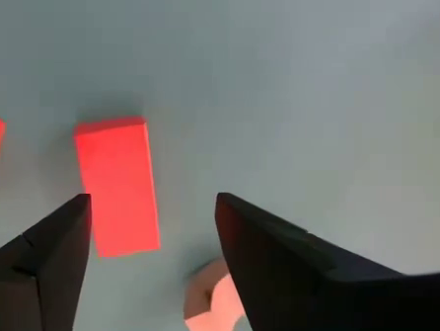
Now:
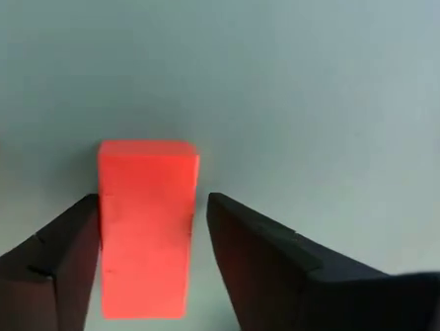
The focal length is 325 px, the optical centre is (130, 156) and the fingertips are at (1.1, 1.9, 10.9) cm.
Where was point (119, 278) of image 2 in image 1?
[104, 224]
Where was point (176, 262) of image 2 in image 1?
[146, 208]
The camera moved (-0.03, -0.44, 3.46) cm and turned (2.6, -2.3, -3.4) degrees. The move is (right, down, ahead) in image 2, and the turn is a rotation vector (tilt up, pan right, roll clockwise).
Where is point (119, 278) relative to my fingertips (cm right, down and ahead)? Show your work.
Match in image 1: (104, 224)
Lens distortion: small
Corrected for the turn = (104, 224) rotated by (-2.6, 2.3, 3.4) degrees = (112, 238)
Disparity in y = 238 - 278 = -40 px
Pixels from centre = 238 - 156 = 82 px
Depth = (focal length · move down - pixels from centre · move ahead) / disparity = (325 · (-0.44) - 82 · 3.46) / (-40) = (-143 - 283.72) / (-40) = -426.72 / (-40) = 10.7 cm
Right of the camera = (x - centre x) · depth / focal length = (119 - 130) · 10.7 / 325 = -0.4 cm
Down from the camera = (y - centre y) · depth / focal length = (278 - 156) · 10.7 / 325 = 4.0 cm
Offset = (right, down, depth) - fingertips = (-0.4, 4.0, 10.7) - (1.1, 1.9, 10.9) = (-1.5, 2.1, -0.2) cm
Would the fingertips close on that exact spot? no
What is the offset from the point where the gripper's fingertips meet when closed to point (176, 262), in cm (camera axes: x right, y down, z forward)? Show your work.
Match in image 1: (146, 208)
Lens distortion: small
Corrected for the turn = (146, 208) rotated by (-2.6, 2.3, 3.4) degrees = (156, 225)
Disparity in y = 225 - 262 = -37 px
Pixels from centre = 225 - 156 = 69 px
Depth = (focal length · move down - pixels from centre · move ahead) / disparity = (325 · (-0.44) - 69 · 3.46) / (-37) = (-143 - 238.74) / (-37) = -381.74 / (-37) = 10.3 cm
Right of the camera = (x - centre x) · depth / focal length = (176 - 130) · 10.3 / 325 = 1.5 cm
Down from the camera = (y - centre y) · depth / focal length = (262 - 156) · 10.3 / 325 = 3.4 cm
Offset = (right, down, depth) - fingertips = (1.5, 3.4, 10.3) - (1.1, 1.9, 10.9) = (0.4, 1.5, -0.6) cm
Would the fingertips close on that exact spot? maybe
